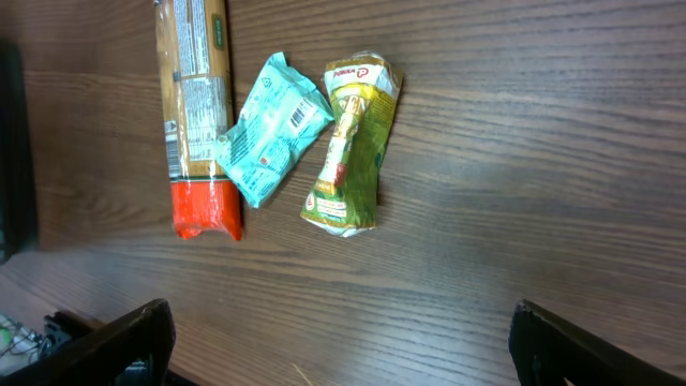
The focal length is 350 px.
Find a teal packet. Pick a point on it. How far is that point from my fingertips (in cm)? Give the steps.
Where the fingertips would meet: pixel (338, 318), depth: about 9.5 cm
Teal packet: pixel (286, 113), depth: about 30.6 cm
Forward = object depth - fingertip depth = 30.6 - 9.5 = 21.1 cm
Right of the fingertips: about -4.6 cm
Down from the fingertips: about -10.4 cm
Total distance = sqrt(forward^2 + right^2 + down^2) = sqrt(21.1^2 + (-4.6)^2 + (-10.4)^2) = 24.0 cm
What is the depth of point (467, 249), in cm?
27.8
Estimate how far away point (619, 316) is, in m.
0.239
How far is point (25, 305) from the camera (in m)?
0.589
